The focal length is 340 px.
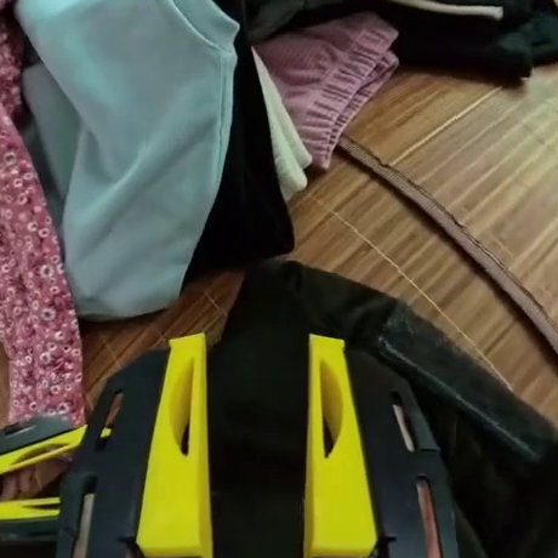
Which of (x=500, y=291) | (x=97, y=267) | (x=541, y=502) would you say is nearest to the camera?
(x=541, y=502)

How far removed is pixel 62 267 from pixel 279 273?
0.670 feet

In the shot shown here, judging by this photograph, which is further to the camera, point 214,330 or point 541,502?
point 214,330

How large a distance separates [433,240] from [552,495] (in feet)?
0.692

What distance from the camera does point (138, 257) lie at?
0.273 meters

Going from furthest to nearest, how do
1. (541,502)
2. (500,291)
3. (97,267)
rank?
(97,267) > (500,291) > (541,502)

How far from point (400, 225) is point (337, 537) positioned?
259mm

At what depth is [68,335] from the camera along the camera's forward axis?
288mm

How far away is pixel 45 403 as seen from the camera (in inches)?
11.02

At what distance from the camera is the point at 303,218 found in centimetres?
30.5

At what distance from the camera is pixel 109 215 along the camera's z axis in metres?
0.257

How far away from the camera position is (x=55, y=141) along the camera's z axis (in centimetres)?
26.1

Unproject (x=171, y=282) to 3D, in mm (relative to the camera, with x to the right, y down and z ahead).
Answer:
(-92, 1, 283)

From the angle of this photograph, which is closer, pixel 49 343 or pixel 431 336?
pixel 431 336

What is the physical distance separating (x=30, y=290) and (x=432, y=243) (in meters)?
0.367

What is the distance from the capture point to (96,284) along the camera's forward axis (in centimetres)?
28.6

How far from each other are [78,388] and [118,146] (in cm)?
22.9

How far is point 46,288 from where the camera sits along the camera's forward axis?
274 mm

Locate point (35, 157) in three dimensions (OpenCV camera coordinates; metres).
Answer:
(-0.227, -0.129, 0.268)

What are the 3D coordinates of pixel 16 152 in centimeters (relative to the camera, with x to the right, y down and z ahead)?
(-22.5, -12.4, 23.7)

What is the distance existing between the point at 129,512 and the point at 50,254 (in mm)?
293

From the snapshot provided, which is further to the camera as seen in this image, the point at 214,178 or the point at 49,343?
the point at 49,343

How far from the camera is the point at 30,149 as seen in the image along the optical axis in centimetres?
26.5
